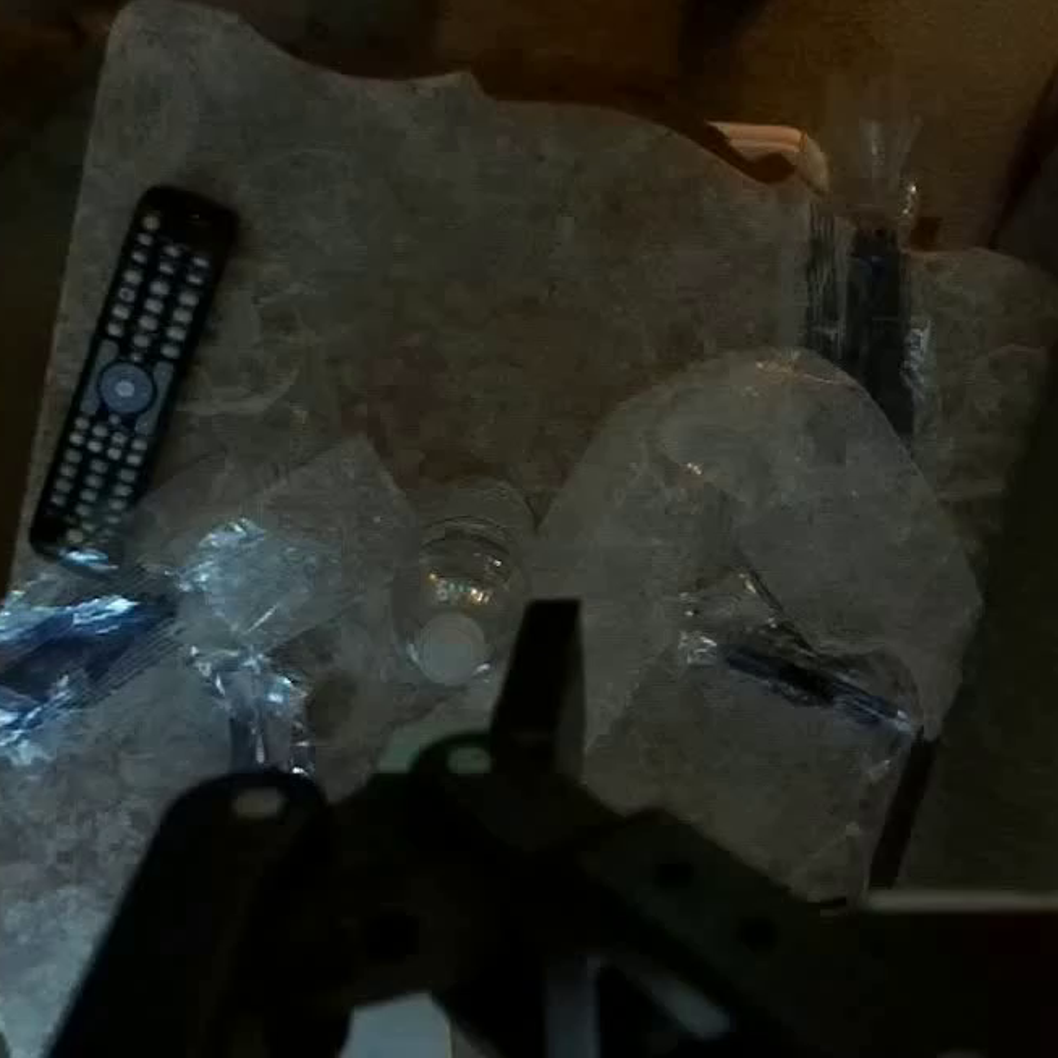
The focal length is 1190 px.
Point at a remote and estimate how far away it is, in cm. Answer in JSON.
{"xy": [178, 238], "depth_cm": 59.9}
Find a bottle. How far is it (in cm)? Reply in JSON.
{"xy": [458, 607], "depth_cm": 50.4}
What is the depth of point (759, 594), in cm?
68.4
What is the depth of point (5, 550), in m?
1.20
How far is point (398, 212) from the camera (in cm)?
63.1
